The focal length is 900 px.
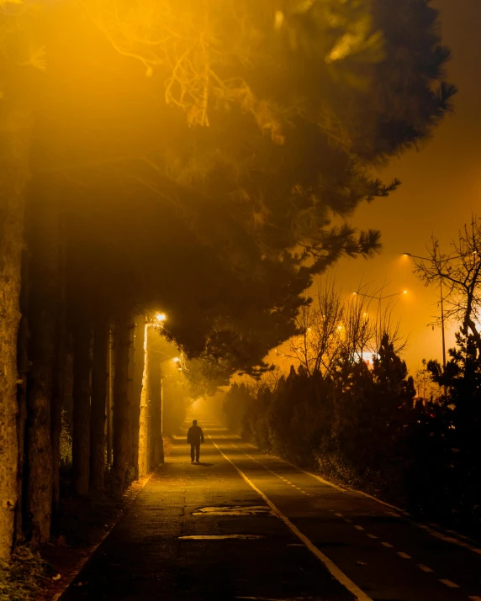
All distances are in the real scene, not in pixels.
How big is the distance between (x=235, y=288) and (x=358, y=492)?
34.0 feet

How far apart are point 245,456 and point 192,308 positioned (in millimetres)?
31496

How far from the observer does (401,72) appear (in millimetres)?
12438

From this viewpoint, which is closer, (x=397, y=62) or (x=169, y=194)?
(x=397, y=62)

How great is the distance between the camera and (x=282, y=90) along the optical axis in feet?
39.2

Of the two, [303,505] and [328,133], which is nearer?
[328,133]

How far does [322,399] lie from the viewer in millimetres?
45281

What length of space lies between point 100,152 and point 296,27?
458cm

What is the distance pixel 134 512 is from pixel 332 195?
10572 mm

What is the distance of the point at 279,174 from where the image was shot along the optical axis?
13.8 meters

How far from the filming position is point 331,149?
1391 cm

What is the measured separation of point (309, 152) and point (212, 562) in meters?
6.38

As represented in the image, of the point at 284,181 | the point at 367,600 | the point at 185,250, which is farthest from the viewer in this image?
the point at 185,250

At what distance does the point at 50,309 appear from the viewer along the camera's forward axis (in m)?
14.4

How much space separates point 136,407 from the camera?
3102 cm

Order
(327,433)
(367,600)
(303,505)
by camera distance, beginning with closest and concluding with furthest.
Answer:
1. (367,600)
2. (303,505)
3. (327,433)

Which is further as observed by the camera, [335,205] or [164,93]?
[335,205]

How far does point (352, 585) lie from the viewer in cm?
1164

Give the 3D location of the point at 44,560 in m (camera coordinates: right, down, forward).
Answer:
(-2.82, 3.73, 12.98)

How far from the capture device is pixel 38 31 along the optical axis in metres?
11.6

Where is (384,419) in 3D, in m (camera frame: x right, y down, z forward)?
(4.29, 3.55, 26.91)

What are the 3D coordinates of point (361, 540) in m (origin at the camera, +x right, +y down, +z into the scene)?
(2.15, 4.27, 16.11)

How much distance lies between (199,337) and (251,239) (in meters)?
7.23
